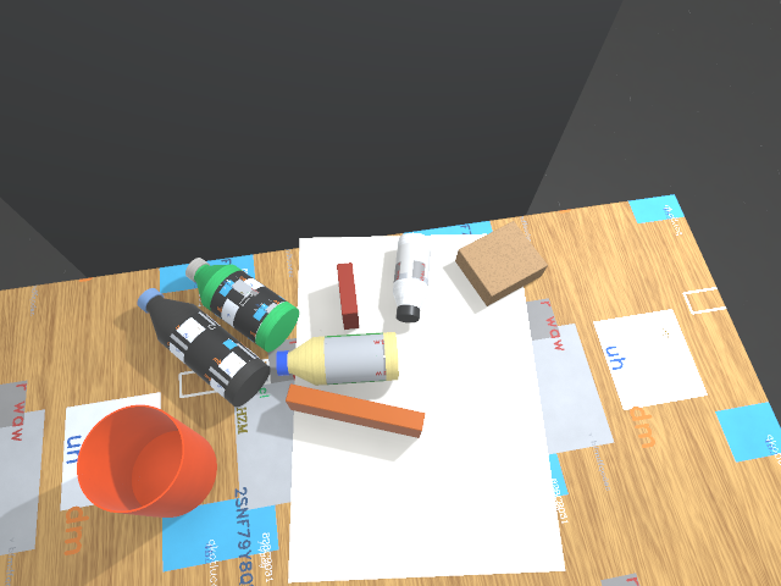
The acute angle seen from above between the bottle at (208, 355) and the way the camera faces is 55 degrees.
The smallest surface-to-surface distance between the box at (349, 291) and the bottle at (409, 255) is 0.048 m.
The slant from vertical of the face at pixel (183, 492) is 0 degrees.
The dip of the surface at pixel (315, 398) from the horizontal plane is 0 degrees.
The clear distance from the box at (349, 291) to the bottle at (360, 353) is 0.019 m.
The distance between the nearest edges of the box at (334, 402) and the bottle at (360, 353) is 0.009 m.
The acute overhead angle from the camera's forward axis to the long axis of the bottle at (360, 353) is 83 degrees.
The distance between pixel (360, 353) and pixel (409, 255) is 0.151 m.
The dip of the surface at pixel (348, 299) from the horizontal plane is 0 degrees.
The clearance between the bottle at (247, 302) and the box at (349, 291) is 0.053 m.
